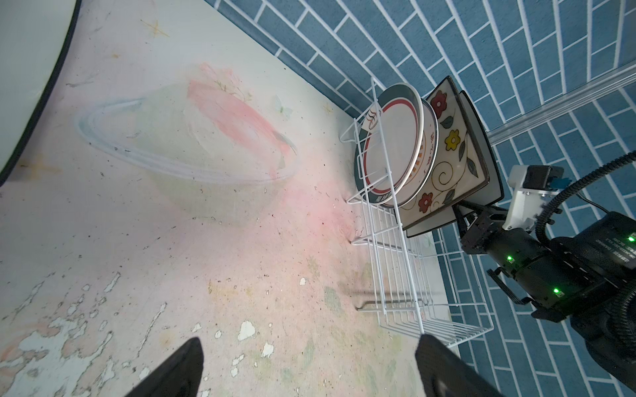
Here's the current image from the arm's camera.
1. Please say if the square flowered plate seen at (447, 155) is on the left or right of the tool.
Right
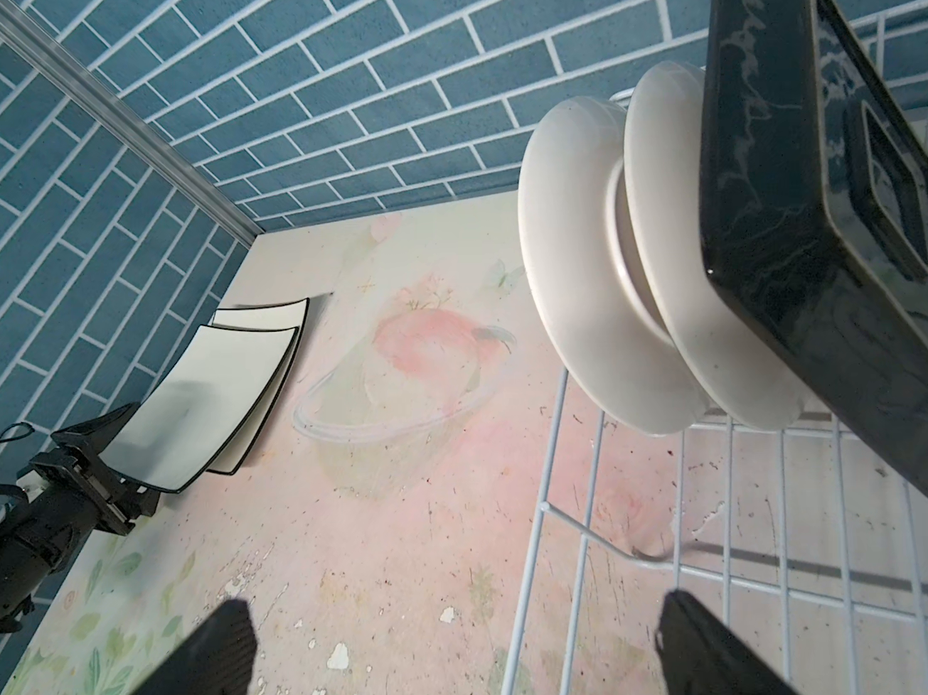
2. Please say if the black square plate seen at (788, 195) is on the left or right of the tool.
Right
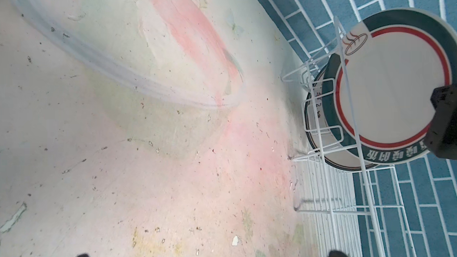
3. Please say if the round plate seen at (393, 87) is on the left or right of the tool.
Right
